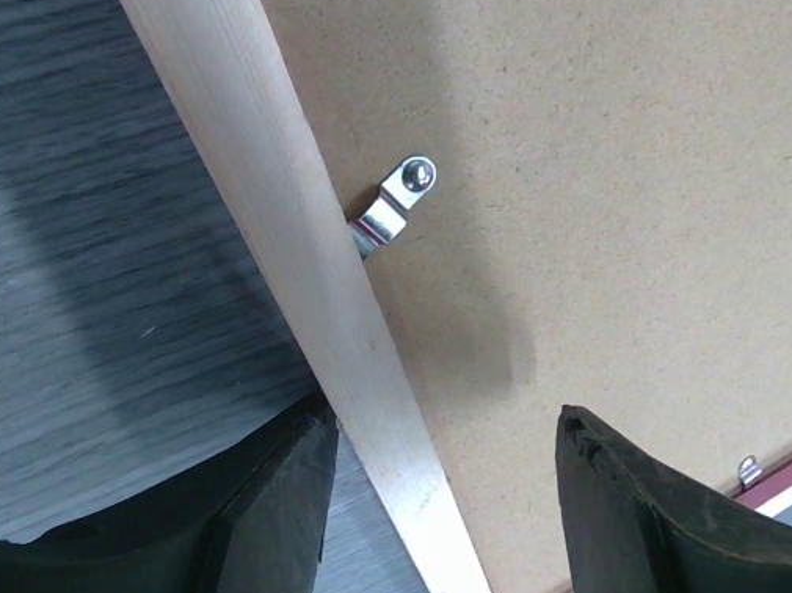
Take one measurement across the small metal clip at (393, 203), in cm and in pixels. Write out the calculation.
Actual size ≈ 2.1 cm
Endpoints: (358, 249), (427, 159)
Size in pixels = √((427 − 358)² + (249 − 159)²) = 113 px
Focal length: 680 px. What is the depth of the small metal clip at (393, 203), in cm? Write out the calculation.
Distance = focal length × actual size / size in pixels = 680 × 2.1 / 113 = 12.6 cm
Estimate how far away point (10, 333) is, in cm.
11.1
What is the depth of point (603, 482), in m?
0.098
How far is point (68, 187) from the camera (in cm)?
10.3
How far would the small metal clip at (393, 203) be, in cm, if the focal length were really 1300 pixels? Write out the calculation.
Distance = focal length × actual size / size in pixels = 1300 × 2.1 / 113 = 24.2 cm
